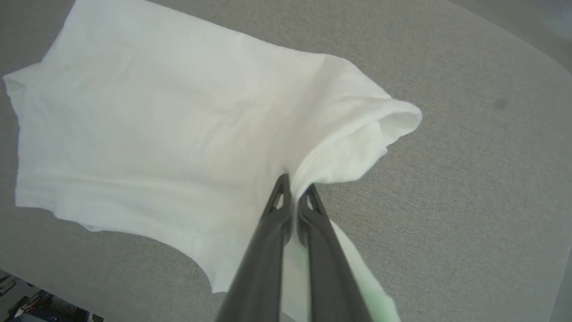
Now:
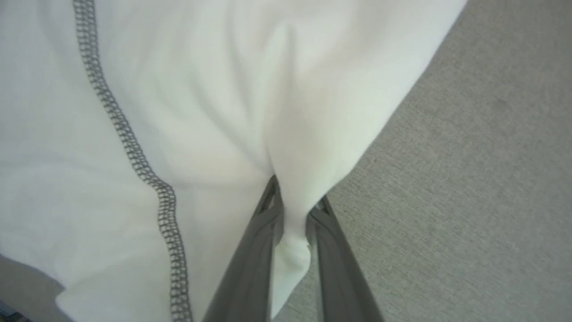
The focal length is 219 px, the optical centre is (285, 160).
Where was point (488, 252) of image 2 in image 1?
[362, 199]
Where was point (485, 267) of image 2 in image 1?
[363, 208]
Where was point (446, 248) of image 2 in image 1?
[333, 200]
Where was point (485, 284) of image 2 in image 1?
[366, 219]
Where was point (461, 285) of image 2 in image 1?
[349, 221]
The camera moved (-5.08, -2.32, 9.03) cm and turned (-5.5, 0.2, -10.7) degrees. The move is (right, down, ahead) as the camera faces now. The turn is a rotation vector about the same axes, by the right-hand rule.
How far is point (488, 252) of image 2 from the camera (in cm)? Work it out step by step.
In image 1: (362, 199)
Lens distortion: too large to triangulate
Depth ≈ 12.1 cm
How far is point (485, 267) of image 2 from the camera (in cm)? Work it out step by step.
In image 1: (363, 208)
Lens distortion: too large to triangulate
Depth ≈ 12.2 cm
